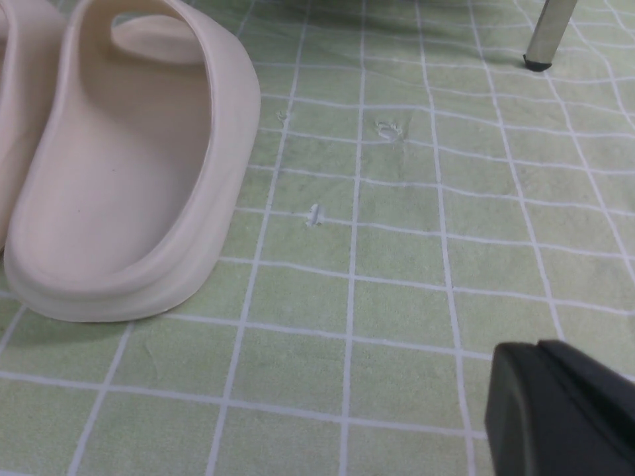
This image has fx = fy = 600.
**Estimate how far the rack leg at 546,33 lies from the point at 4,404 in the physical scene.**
I'd say 0.442 meters.

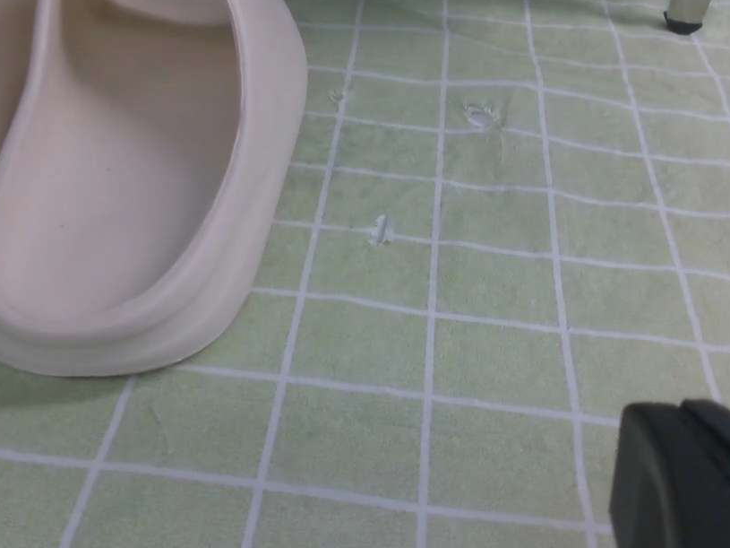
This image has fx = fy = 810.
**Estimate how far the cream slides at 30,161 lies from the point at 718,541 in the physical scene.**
I'd say 0.269 meters.

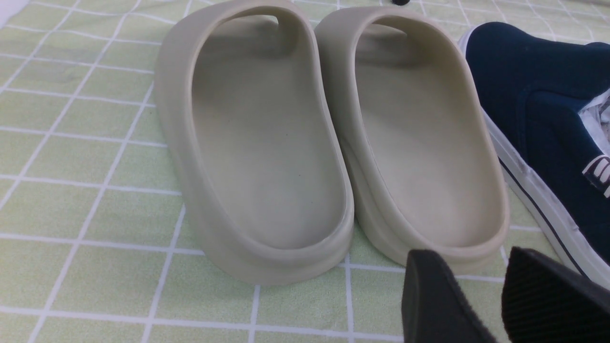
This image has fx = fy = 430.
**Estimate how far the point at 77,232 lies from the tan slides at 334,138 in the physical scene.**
I'd say 0.168 meters.

